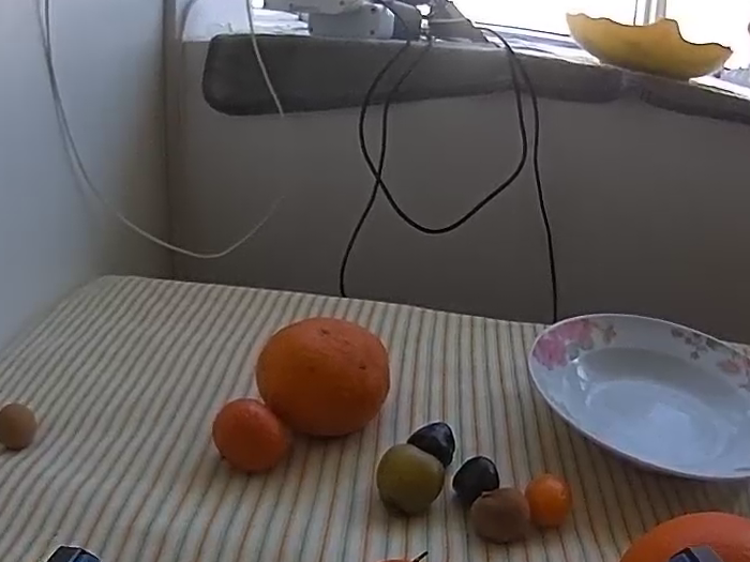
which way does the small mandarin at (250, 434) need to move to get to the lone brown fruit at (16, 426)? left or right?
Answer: left
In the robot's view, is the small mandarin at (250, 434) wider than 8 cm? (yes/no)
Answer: No
